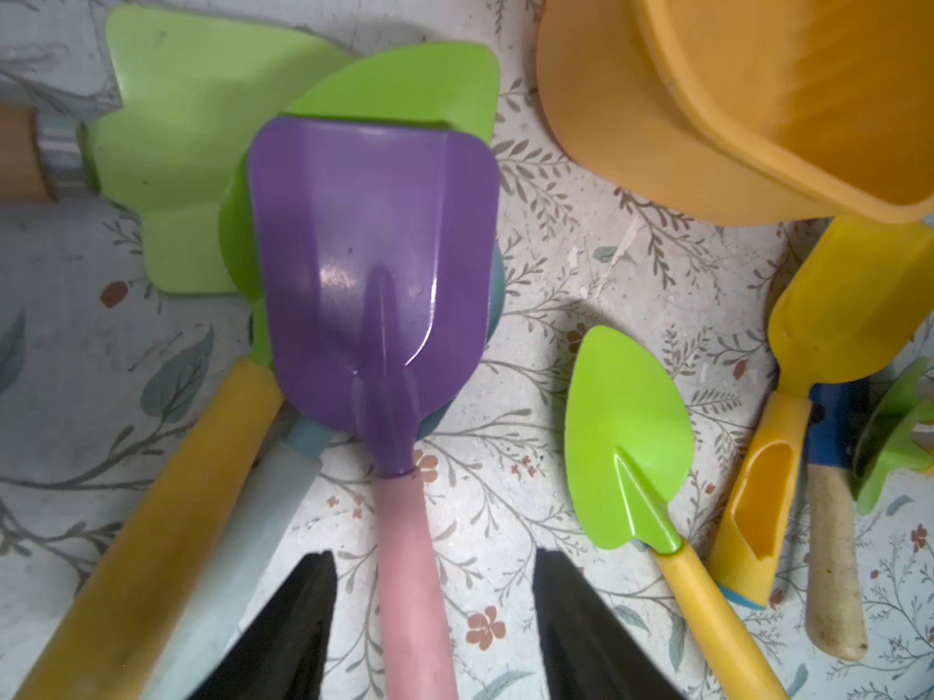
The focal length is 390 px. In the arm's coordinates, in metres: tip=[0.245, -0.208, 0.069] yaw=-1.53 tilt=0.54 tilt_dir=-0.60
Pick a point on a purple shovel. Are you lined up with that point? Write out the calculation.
Purple shovel: pixel (372, 241)
Spot straight below the gripper: (377, 487)
Gap right in the image ≈ -0.010 m
Gap up in the image ≈ 0.076 m
Image right, in the arm's axes = (cos(yaw), sin(yaw)) = (cos(-1.53), sin(-1.53)) = (0.041, -0.999)
Image up, in the arm's axes = (-sin(yaw), cos(yaw)) = (0.999, 0.041)
Move = gap right × image right + gap up × image up = -0.010 × (0.041, -0.999) + 0.076 × (0.999, 0.041) = (0.076, 0.013) m
Target = tip + move = (0.245, -0.208) + (0.076, 0.013) = (0.321, -0.195) m
Length of the move = √(0.076² + 0.013²) = 0.077 m
Lined up (within 0.02 m)? 0.077 ≥ 0.02, so no
